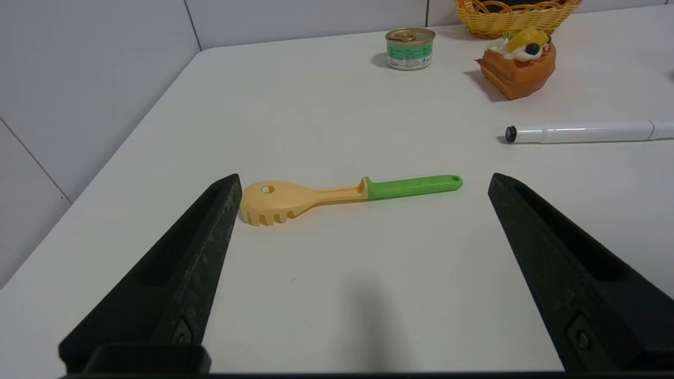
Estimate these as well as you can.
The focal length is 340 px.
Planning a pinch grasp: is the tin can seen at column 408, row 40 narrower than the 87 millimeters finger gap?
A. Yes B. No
A
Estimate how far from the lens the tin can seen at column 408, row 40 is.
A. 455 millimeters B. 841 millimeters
A
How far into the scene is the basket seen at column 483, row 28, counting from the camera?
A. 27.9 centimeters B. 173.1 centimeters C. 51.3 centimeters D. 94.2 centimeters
C
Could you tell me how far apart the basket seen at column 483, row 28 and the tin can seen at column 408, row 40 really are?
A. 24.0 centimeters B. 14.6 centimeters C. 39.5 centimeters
B
